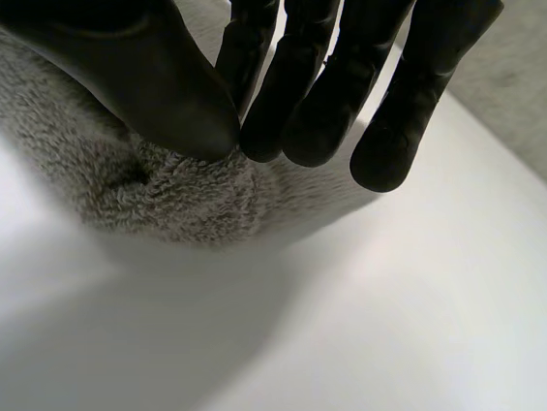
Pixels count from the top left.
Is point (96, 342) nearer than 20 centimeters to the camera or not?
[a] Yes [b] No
[a]
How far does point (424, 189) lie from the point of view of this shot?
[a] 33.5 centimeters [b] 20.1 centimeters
[a]
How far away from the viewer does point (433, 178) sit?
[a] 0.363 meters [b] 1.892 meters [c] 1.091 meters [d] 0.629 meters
[a]
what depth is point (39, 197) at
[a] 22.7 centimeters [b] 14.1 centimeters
[b]
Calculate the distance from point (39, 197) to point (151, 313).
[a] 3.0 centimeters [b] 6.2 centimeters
[b]
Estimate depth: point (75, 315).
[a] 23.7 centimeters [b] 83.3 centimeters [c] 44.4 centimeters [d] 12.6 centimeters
[d]
